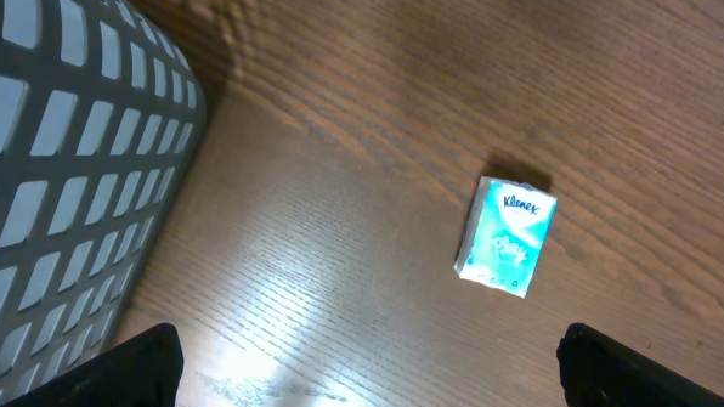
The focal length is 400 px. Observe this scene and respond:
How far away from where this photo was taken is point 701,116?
28.8cm

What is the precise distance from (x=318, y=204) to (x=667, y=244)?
27.1cm

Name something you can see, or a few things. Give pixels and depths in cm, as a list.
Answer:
- grey slatted basket (58, 170): 15.3 cm
- teal tissue packet (507, 236): 27.3 cm

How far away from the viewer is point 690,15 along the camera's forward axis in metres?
0.28

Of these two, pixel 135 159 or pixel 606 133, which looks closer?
pixel 135 159

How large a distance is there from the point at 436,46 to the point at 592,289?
0.22 meters

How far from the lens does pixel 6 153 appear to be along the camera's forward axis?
0.13 m

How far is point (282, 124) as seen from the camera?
307mm

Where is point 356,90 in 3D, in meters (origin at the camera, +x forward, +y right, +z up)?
(0.302, -0.004, 0.086)

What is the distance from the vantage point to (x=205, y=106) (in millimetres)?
303

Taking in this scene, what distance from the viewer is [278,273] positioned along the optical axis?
0.32 m

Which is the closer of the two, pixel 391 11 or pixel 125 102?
pixel 125 102

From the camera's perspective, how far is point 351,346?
12.53 inches

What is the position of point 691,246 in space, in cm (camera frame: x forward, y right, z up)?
(29.6, 25.3, -3.3)

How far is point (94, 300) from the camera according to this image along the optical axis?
24.0cm

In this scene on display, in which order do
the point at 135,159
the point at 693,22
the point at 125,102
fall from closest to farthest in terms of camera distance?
the point at 125,102 → the point at 135,159 → the point at 693,22

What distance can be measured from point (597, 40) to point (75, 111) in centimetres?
32.6

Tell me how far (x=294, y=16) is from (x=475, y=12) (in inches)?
5.34
